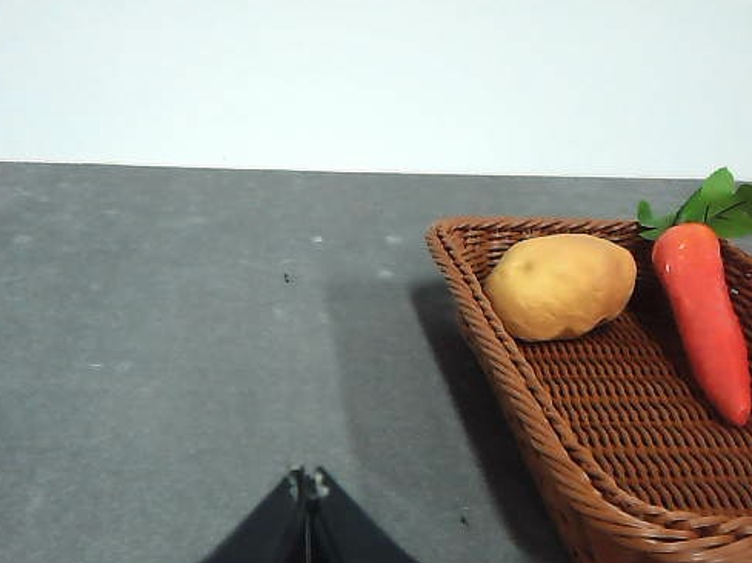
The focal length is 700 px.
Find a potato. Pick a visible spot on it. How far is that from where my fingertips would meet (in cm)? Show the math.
Where the fingertips would meet: pixel (307, 491), depth: about 13.3 cm
Potato: pixel (554, 286), depth: about 39.0 cm
Forward = object depth - fingertip depth = 39.0 - 13.3 = 25.7 cm
Right of the fingertips: about 13.7 cm
Down from the fingertips: about -6.2 cm
Straight-line distance = sqrt(forward^2 + right^2 + down^2) = sqrt(25.7^2 + 13.7^2 + (-6.2)^2) = 29.8 cm
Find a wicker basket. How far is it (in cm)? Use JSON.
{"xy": [585, 419], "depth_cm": 35.5}
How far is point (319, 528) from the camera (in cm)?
10.6
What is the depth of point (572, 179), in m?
0.77
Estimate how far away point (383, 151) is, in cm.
74.2
